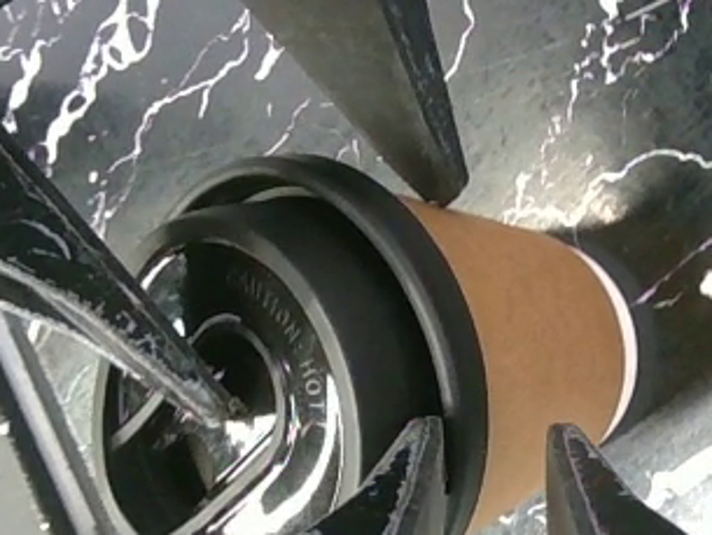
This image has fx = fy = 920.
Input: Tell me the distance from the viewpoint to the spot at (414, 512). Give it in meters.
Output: 0.111 meters from the camera.
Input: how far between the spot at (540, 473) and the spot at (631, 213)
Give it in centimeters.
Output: That's roughly 7.7 centimeters.
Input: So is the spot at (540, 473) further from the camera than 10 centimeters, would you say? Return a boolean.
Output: true
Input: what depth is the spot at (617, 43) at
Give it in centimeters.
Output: I'd say 22.7 centimeters.
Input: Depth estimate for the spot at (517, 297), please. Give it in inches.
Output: The spot at (517, 297) sits about 6.9 inches away.
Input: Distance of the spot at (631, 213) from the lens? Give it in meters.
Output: I'd say 0.224 meters.
